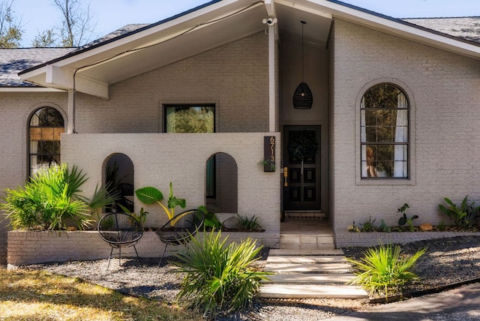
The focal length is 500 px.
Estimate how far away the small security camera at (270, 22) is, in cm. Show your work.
Endpoints: (262, 21), (277, 21)
True span ≈ 31.3 cm
Span in the image = 277 − 262 = 15 px
Depth = focal length × true span / span in the image = 500 × 31.3 / 15 = 1043.3 cm
